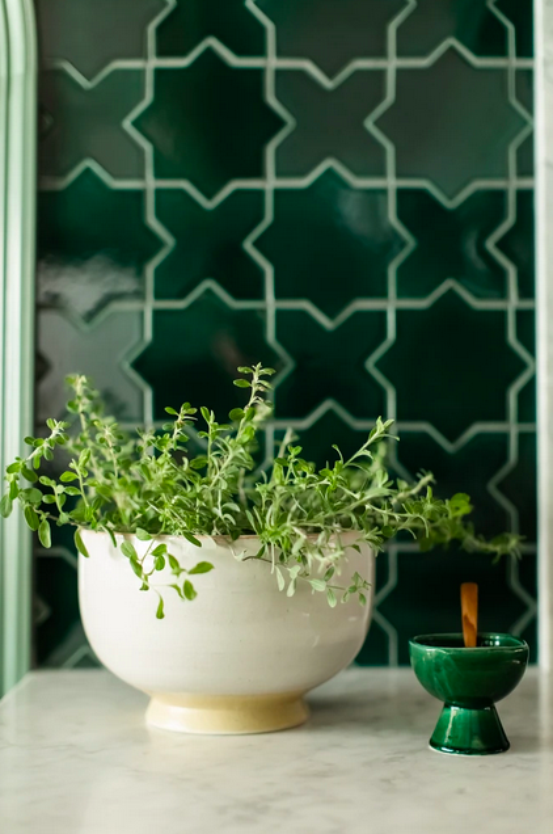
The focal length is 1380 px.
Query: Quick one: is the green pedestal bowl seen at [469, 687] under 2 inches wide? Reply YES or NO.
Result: NO
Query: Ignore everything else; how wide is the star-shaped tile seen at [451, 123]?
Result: 5.1 inches
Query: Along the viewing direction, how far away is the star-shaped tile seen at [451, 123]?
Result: 54.6 inches
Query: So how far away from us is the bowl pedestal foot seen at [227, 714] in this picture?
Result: 44.2 inches
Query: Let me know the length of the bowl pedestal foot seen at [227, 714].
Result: 5.2 inches
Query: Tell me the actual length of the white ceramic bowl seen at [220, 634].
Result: 8.7 inches
